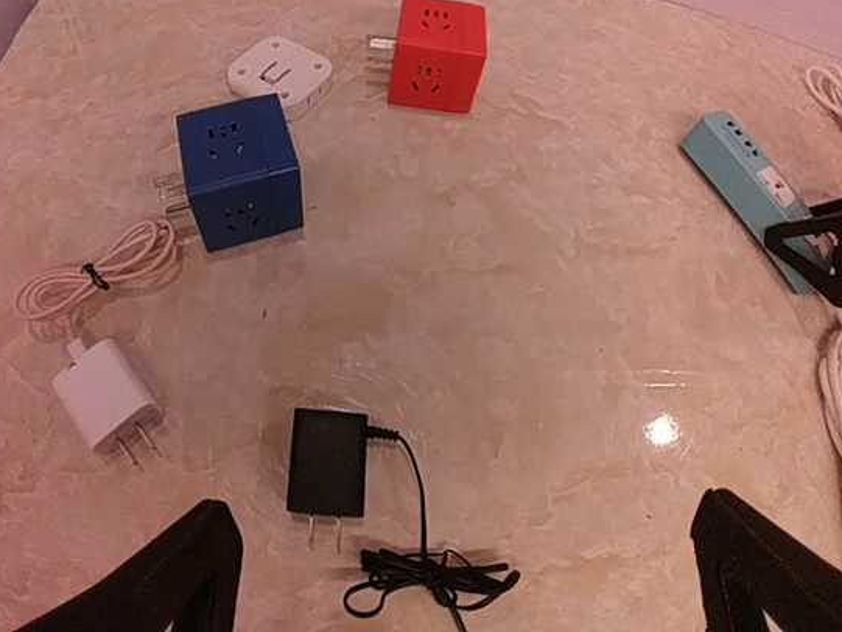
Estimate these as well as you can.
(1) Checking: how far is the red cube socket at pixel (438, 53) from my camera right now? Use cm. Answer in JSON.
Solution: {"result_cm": 33.0}
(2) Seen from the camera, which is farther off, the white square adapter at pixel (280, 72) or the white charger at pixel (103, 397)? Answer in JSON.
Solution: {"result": "white square adapter"}
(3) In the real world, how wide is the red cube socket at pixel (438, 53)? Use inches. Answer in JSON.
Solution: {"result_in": 2.3}
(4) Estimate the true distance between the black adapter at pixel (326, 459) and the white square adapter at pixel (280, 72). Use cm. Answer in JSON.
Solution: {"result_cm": 25.5}
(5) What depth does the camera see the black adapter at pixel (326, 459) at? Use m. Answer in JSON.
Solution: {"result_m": 0.230}
